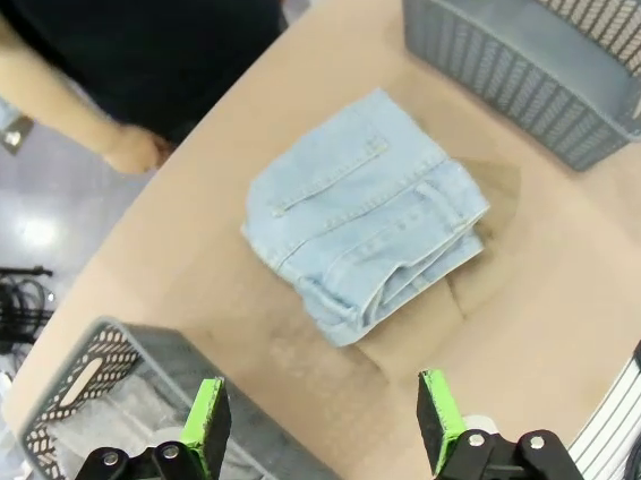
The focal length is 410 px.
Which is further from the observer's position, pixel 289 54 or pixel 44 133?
pixel 44 133

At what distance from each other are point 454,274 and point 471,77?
229 millimetres

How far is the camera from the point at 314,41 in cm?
48.9

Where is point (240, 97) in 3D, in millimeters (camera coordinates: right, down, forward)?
(-99, -178, 487)

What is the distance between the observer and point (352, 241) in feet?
1.126

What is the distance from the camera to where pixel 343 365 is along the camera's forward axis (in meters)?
0.418

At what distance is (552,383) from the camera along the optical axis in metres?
0.384

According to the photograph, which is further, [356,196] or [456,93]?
[456,93]

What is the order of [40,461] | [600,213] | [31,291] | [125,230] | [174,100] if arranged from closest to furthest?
[40,461]
[600,213]
[125,230]
[174,100]
[31,291]

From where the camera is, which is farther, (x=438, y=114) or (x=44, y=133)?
(x=44, y=133)

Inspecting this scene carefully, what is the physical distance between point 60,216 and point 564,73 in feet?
5.815

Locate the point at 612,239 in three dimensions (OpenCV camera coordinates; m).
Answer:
(0.345, 0.001, 0.400)

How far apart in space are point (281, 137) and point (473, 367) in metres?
0.336

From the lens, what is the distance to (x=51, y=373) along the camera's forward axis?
1.508ft

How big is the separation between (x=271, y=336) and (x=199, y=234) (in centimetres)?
14.4

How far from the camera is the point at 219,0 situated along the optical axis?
18.53 inches

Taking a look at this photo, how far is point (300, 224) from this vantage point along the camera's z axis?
35.5 cm

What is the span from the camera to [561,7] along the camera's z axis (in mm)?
425

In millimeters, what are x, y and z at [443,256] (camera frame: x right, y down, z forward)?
(111, 15, 359)

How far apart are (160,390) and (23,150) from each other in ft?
6.176

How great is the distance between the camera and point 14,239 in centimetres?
151.5

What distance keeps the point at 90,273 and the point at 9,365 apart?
1.540 m

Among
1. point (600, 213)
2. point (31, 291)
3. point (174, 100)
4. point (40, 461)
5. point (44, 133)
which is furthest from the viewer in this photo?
point (44, 133)
